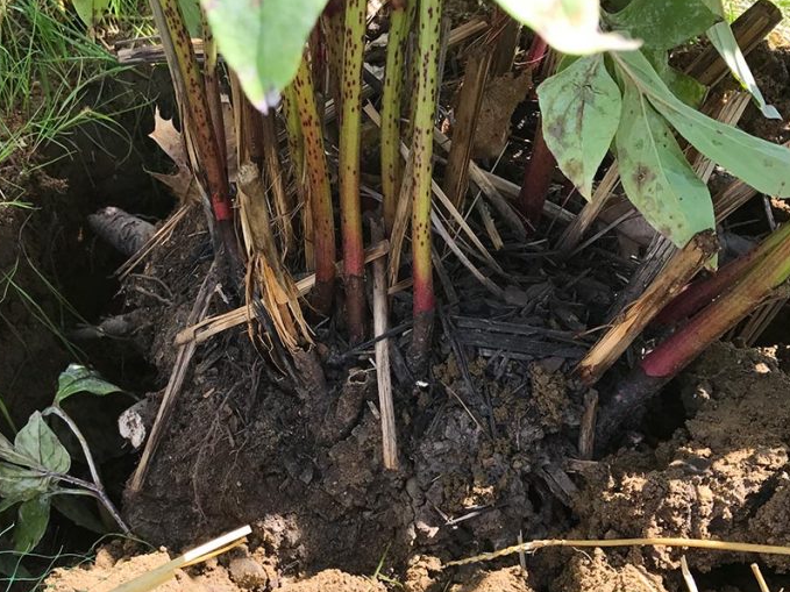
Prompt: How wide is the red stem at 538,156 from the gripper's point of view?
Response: about 0.5 inches

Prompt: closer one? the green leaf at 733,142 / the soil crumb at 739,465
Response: the green leaf

